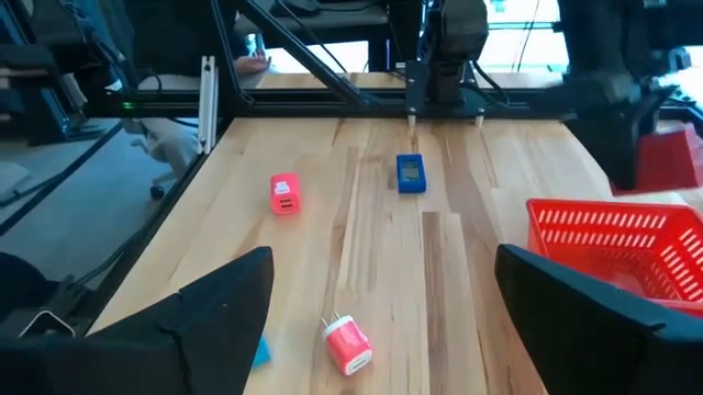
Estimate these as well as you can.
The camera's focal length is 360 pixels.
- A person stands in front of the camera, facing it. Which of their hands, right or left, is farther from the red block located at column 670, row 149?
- Right.
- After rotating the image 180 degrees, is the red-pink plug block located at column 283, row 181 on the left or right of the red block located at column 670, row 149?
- Right.
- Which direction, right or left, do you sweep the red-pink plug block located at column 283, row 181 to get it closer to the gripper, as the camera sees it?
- Right.
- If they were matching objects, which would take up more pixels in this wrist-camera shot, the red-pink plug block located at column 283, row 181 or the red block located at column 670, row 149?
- The red block.
